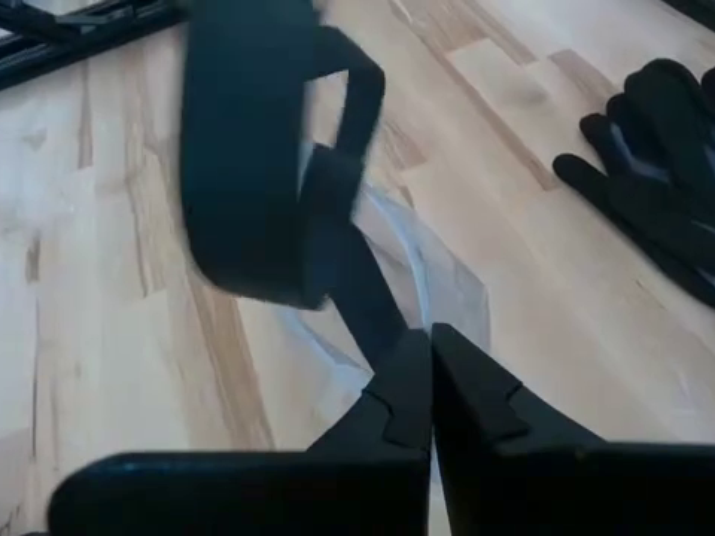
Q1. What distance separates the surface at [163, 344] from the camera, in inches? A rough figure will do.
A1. 12 inches.

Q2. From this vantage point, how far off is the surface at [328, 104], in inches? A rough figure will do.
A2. 16 inches.

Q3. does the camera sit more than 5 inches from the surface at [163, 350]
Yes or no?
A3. Yes.

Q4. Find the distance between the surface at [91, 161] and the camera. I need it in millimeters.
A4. 426 millimeters.

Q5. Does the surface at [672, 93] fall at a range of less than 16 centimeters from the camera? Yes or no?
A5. No.

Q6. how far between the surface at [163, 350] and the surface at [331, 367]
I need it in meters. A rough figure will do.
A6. 0.11 meters.

